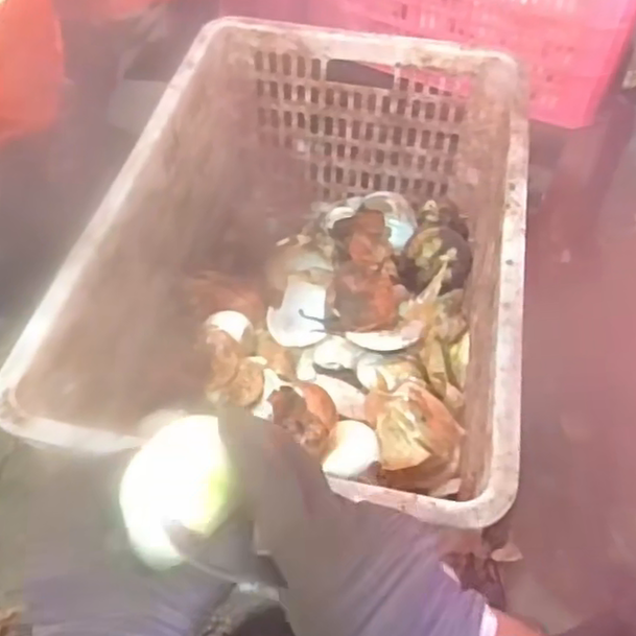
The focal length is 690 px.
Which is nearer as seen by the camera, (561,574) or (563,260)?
(561,574)

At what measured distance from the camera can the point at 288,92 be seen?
2.638 ft

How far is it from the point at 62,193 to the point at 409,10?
594 millimetres

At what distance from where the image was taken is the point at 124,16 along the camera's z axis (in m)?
0.830

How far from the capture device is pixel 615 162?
114.7 cm

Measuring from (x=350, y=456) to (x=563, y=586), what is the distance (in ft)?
1.314

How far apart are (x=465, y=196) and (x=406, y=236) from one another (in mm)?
97

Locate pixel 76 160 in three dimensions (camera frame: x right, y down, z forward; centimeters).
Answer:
(-32.2, -21.1, 89.7)

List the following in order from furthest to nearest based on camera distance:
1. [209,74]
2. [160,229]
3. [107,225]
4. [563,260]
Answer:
[563,260]
[209,74]
[160,229]
[107,225]

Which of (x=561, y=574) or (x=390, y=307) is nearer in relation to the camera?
(x=390, y=307)

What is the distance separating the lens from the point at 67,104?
852 millimetres

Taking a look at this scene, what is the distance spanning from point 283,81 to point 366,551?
0.623 meters

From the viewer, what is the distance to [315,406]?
54.2 centimetres

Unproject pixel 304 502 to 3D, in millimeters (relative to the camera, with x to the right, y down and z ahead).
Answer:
(-6, 83, 315)

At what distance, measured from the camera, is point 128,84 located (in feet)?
2.922

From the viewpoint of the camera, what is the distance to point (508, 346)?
50.5 cm

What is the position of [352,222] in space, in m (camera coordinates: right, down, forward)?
(0.039, -0.110, 0.784)

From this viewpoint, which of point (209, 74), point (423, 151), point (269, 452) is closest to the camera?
point (269, 452)

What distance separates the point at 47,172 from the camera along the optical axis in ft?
2.855

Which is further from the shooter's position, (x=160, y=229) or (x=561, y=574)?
(x=561, y=574)

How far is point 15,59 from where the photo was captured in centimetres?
62.9

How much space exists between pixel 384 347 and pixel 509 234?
17.9cm

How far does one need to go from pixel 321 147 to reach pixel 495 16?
0.374 metres
